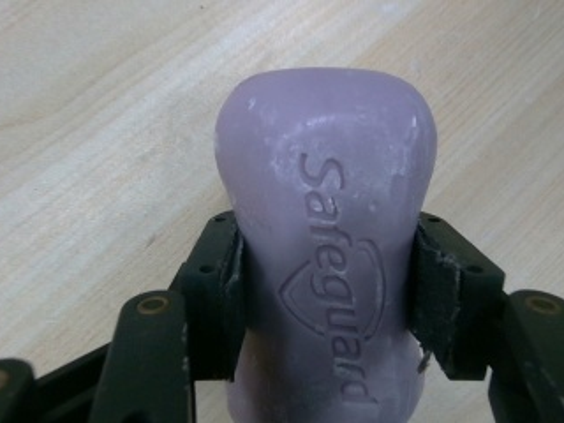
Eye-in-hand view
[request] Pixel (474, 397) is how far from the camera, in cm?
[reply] The depth is 13.5 cm.
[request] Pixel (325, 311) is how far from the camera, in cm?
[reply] The depth is 7.2 cm.
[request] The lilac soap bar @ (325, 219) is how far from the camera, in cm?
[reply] The depth is 6.9 cm.
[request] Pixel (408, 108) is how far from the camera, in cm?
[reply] The depth is 7.2 cm.
